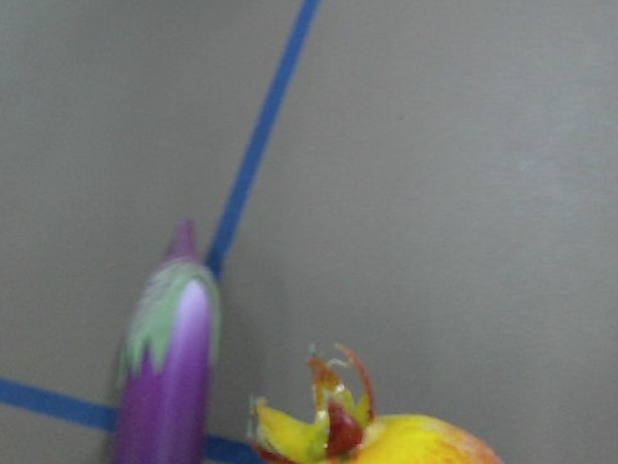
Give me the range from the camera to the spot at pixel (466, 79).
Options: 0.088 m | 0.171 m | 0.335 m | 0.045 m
0.335 m
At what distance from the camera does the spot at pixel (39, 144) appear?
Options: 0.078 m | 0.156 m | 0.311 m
0.311 m
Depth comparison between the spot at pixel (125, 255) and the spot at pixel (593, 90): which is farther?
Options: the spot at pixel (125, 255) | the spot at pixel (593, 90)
the spot at pixel (593, 90)
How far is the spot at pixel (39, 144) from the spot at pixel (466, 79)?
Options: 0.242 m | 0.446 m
0.242 m
